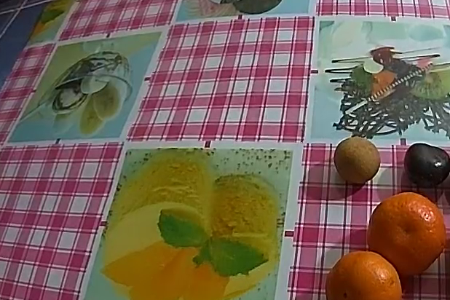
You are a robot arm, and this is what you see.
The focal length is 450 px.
Q1. What is wider in real life, the small tan fruit at <355, 159> or the orange at <408, 229>?
A1. The orange

Q2. Should the small tan fruit at <355, 159> go left or right if it is to be horizontally centred in this photo?
A2. Left

Q3. Relative to the photo, should the orange at <408, 229> be pushed down or up so it arrives at the small tan fruit at <355, 159>?
A3. Up

Q4. Assuming the camera doesn't move, which way should the orange at <408, 229> be pushed sideways so it sits in the horizontal centre of the image?
A4. Left

